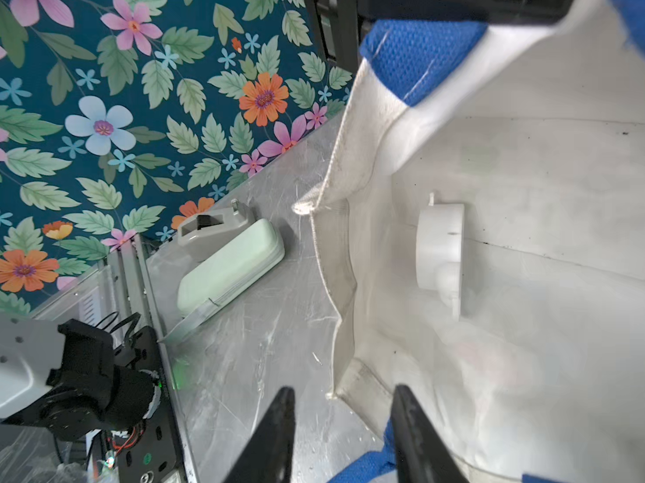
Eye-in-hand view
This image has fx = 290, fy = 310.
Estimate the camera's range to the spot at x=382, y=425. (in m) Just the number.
0.287
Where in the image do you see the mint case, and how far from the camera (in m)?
x=230, y=268, 0.439 meters
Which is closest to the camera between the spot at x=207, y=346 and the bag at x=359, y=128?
bag at x=359, y=128
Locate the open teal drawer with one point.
open teal drawer not visible
